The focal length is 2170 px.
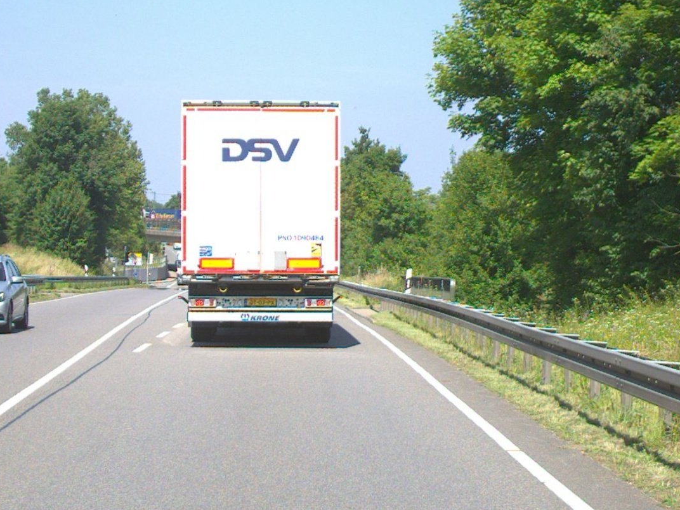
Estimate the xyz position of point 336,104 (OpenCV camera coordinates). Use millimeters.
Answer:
(-60, -2362, 34294)

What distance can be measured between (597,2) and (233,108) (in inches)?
517

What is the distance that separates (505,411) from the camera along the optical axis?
70.0 feet

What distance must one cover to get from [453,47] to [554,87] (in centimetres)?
858

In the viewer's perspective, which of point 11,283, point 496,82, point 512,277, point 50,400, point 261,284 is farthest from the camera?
point 512,277

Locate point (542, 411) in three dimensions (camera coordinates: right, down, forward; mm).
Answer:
(1991, 1534, 21375)

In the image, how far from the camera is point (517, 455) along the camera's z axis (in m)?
16.9

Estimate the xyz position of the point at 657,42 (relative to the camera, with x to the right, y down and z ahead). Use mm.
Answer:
(6008, -3989, 41305)

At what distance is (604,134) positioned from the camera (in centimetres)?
4634

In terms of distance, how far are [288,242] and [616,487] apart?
20.2 m

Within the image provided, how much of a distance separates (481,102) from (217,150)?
21584 millimetres

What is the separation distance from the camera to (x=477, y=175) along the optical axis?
77272 millimetres

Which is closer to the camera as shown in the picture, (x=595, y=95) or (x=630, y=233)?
(x=630, y=233)

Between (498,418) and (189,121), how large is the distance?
47.2 feet

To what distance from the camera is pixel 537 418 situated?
2044 cm

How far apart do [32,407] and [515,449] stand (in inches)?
221

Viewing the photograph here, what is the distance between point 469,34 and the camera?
2130 inches

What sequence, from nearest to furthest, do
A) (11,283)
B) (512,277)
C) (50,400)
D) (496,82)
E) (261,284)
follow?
(50,400), (261,284), (11,283), (496,82), (512,277)

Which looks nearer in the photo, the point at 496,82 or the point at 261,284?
the point at 261,284

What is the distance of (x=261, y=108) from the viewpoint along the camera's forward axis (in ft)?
112

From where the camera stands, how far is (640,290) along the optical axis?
44647 millimetres

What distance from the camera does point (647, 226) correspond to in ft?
145

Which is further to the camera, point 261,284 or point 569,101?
point 569,101
